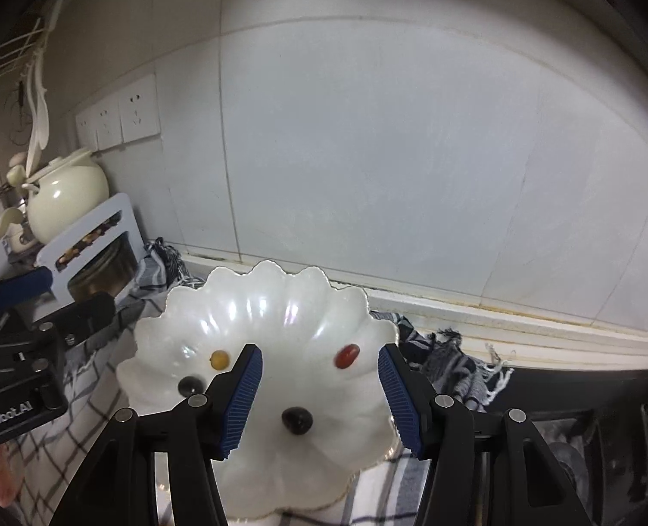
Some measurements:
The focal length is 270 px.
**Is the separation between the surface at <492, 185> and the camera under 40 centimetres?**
yep

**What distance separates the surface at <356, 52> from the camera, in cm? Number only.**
19.0

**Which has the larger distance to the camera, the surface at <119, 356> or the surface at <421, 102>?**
surface at <119, 356>

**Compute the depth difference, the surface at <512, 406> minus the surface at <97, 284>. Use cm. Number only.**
-7.2

